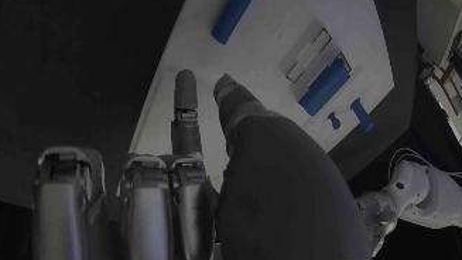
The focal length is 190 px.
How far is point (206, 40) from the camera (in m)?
0.152
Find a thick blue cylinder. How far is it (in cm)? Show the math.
Location: (332, 77)
Edges: (304, 108), (345, 64)
Size in the image = √((345 - 304)² + (108 - 64)²) = 60 px
Physical size ≈ 6.0 cm
Distance from the camera = focal length × physical size / size in the image = 190 × 6.0 / 60 = 19.0 cm
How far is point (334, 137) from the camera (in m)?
0.328
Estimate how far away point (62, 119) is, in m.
0.170
